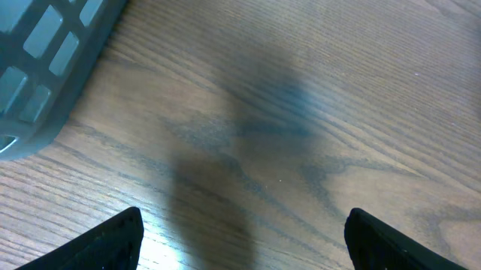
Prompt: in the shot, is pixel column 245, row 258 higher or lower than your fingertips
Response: lower

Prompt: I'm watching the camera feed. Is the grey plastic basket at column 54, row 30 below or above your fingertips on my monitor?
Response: above

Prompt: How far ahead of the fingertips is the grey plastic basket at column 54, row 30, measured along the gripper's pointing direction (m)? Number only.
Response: 0.072

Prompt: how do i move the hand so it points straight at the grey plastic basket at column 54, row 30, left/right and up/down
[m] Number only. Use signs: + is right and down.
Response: [-0.101, -0.066]

